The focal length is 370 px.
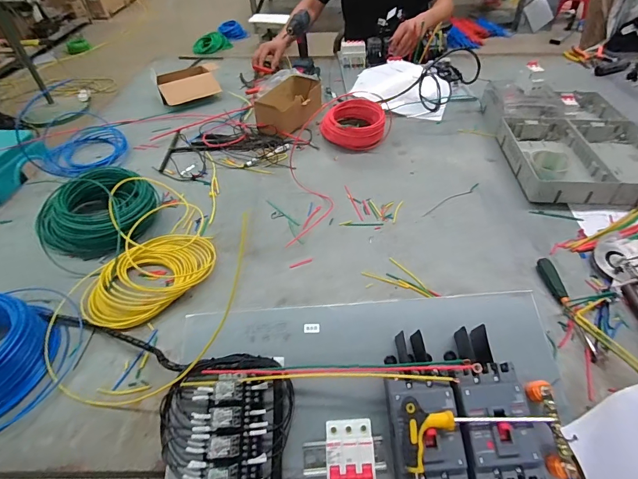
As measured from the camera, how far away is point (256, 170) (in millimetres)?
954

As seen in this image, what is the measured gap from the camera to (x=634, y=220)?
764 millimetres

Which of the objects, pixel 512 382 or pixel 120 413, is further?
pixel 120 413

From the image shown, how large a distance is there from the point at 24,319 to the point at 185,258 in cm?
24.7

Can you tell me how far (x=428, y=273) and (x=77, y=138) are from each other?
1.01 m

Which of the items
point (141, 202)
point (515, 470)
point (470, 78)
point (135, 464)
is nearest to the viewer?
point (515, 470)

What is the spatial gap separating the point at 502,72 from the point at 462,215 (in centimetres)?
74.8

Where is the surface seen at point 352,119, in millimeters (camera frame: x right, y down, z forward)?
(99, -354, 1054)

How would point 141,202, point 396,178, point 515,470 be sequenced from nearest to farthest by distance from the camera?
point 515,470
point 141,202
point 396,178

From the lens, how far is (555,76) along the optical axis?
1.39 meters

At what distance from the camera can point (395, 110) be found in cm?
111.7

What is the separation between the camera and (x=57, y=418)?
0.54 metres

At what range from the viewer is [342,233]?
0.78 metres

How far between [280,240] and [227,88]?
2.570 ft

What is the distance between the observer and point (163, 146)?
1.03 metres

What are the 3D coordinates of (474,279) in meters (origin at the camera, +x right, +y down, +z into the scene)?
(0.291, 0.072, 0.678)

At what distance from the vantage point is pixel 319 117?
111.9 cm

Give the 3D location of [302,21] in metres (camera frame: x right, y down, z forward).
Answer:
(-0.052, -0.734, 1.202)

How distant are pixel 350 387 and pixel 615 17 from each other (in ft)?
7.31

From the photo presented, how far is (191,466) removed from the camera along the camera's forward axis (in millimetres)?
461

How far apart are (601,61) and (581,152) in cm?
74.7

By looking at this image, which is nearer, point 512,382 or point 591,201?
point 512,382

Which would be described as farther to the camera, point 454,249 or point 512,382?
point 454,249
